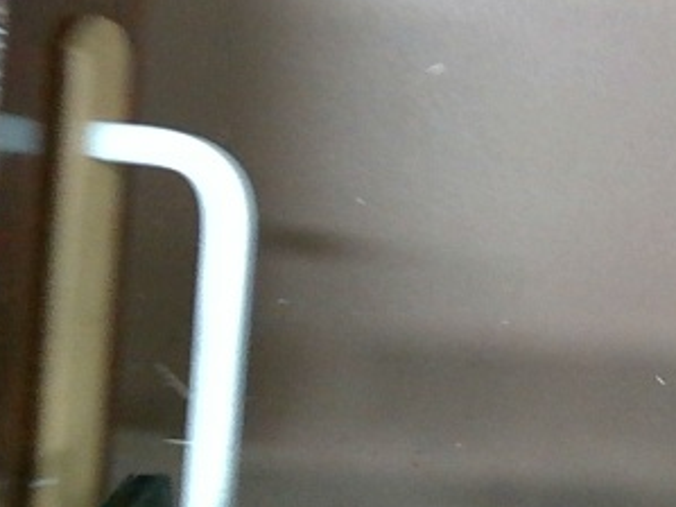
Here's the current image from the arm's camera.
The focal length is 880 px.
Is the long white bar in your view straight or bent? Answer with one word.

Bent

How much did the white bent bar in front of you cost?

I can't tell its price from a photo.

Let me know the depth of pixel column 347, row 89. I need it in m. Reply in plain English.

About 0.323 meters.

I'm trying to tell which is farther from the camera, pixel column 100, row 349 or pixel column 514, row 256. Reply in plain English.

Probably pixel column 514, row 256.

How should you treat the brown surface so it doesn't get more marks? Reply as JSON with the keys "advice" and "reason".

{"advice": "Avoid dragging hard parts across it", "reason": "Hard edges could scratch the surface"}

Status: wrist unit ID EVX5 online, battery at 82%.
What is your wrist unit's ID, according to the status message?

It's EVX5.

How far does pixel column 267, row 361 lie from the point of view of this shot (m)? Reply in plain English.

Approximately 0.339 meters.

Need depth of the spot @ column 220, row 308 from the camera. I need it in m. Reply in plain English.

It's 0.185 meters away.

